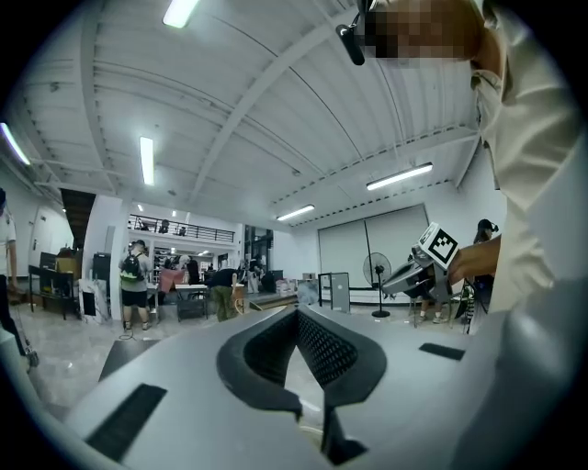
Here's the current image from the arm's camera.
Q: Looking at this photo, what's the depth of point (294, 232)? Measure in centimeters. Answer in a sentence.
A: Measured from the camera, point (294, 232) is 567.1 cm away.
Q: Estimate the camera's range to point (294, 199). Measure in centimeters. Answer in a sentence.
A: In this image, the depth of point (294, 199) is roughly 341.4 cm.
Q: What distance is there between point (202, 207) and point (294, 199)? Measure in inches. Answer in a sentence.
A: Point (294, 199) lies at a distance from point (202, 207) of about 97.7 in.
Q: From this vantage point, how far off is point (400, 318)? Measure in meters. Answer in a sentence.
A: In camera coordinates, point (400, 318) has a depth of 2.129 m.
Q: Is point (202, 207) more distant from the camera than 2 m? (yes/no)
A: yes
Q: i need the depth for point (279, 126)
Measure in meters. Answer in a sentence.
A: Relative to the camera, point (279, 126) sits at a depth of 1.466 m.
